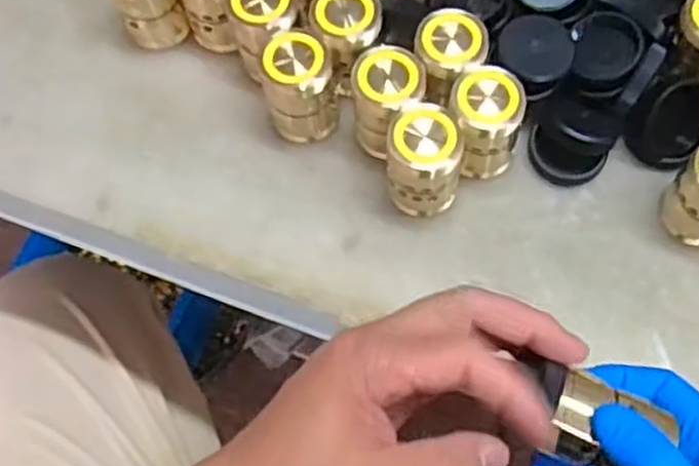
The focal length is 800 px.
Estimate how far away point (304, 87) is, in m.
0.42
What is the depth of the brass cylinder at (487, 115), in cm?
43.6
